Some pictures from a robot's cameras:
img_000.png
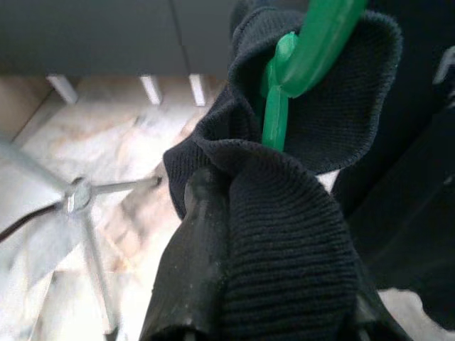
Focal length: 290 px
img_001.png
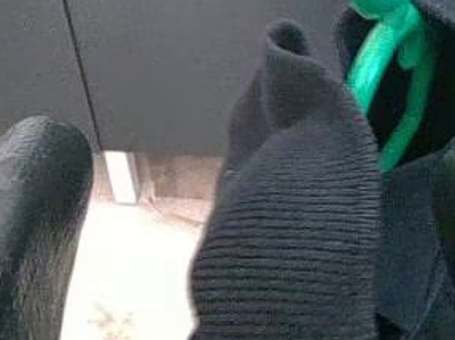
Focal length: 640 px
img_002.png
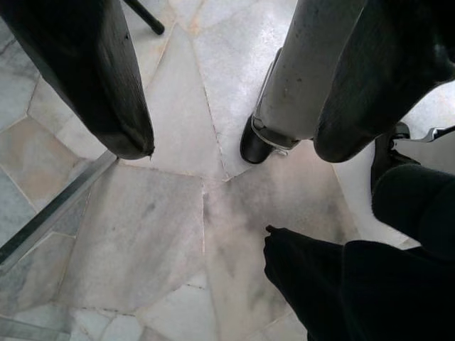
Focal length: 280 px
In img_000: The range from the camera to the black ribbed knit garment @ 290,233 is 0.058 metres.
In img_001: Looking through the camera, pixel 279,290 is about 0.074 metres away.
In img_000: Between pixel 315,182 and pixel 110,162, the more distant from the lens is pixel 110,162.
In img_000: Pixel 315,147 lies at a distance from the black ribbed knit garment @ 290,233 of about 0.036 metres.
